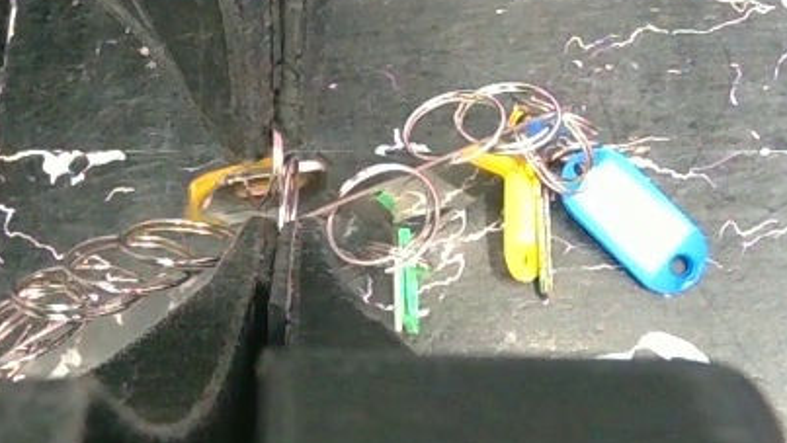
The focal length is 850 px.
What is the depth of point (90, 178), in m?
0.266
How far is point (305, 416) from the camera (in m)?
0.033
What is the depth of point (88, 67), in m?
0.278
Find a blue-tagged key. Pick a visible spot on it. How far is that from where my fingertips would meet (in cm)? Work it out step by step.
Where the fingertips would meet: pixel (278, 236), depth ~ 14.9 cm
Blue-tagged key: pixel (629, 215), depth ~ 23.3 cm
Ahead = object depth - fingertip depth = 23.3 - 14.9 = 8.4 cm
Right of the fingertips ~ 9.2 cm
Down from the fingertips ~ 0.4 cm
Distance = sqrt(ahead**2 + right**2 + down**2) = sqrt(8.4**2 + 9.2**2 + 0.4**2) = 12.5 cm
